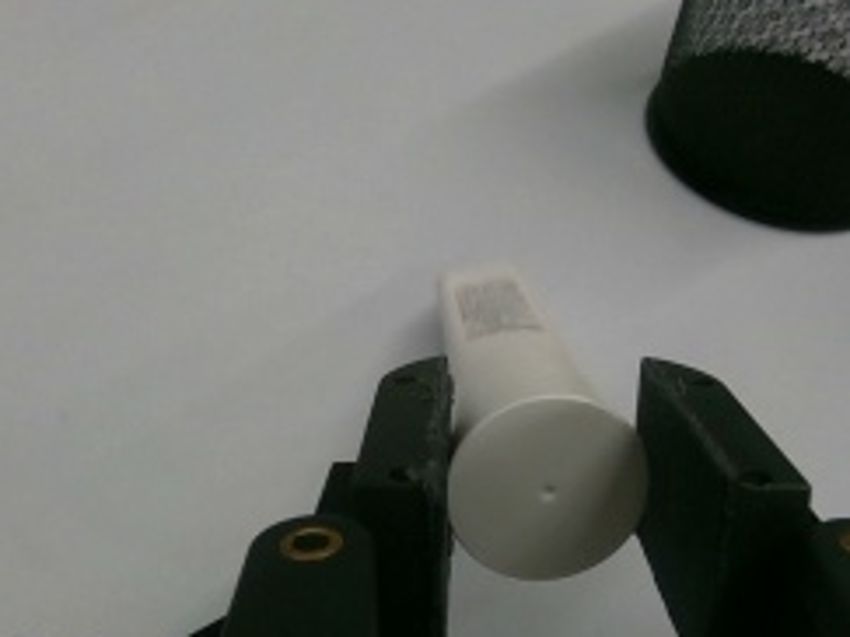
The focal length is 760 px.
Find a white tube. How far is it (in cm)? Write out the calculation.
Position in the image: (533, 449)
Endpoints: (456, 427), (627, 421)
Size in the image = sqrt((627 - 456)**2 + (427 - 421)**2) = 171 px
True size ~ 2.2 cm
Depth = focal length * true size / size in the image = 760 * 2.2 / 171 = 9.8 cm
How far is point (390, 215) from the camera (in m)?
0.210
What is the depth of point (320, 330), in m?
0.186
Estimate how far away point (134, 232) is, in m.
0.201
